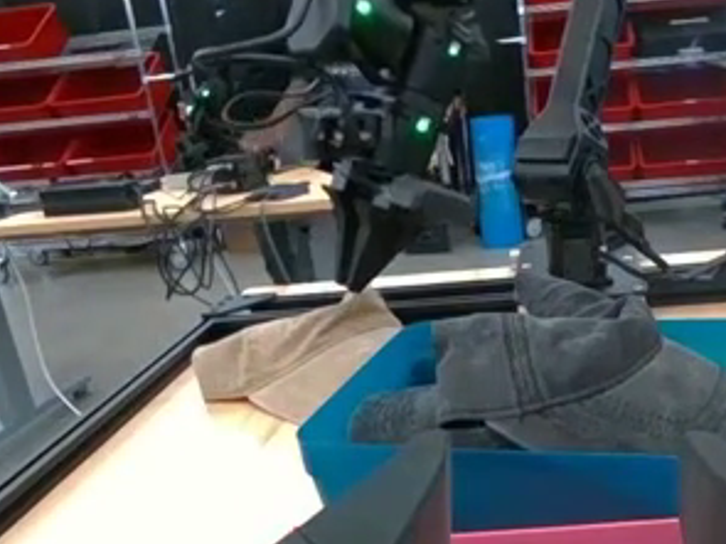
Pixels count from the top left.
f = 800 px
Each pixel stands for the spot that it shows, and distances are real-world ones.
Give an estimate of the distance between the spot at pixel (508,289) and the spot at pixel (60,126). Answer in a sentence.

Measured in 3D, the distance from the spot at pixel (508,289) to the spot at pixel (60,126) is 504 centimeters.

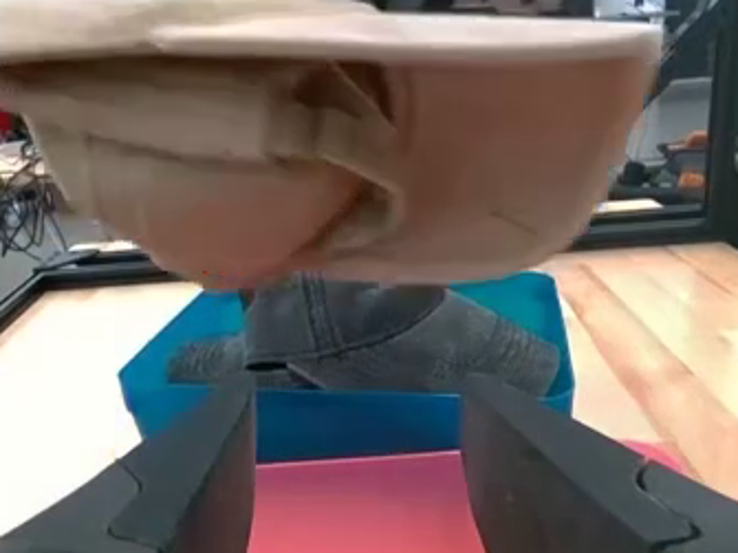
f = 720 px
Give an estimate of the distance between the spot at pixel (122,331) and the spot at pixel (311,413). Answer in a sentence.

Measured in 3D, the distance from the spot at pixel (122,331) to the spot at pixel (311,413) is 34 centimeters.

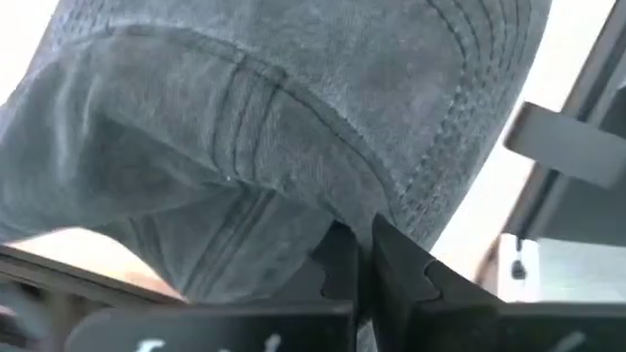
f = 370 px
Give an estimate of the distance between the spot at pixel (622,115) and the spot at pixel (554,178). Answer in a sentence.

Measured in 3D, the distance from the spot at pixel (622,115) to the spot at pixel (554,178) is 4 centimeters.

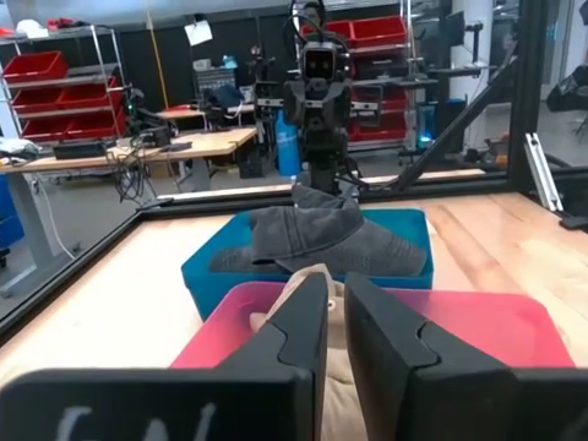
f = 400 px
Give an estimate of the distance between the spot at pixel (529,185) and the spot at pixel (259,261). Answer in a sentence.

Measured in 3D, the distance from the spot at pixel (529,185) to the spot at pixel (259,261) is 58 centimeters.

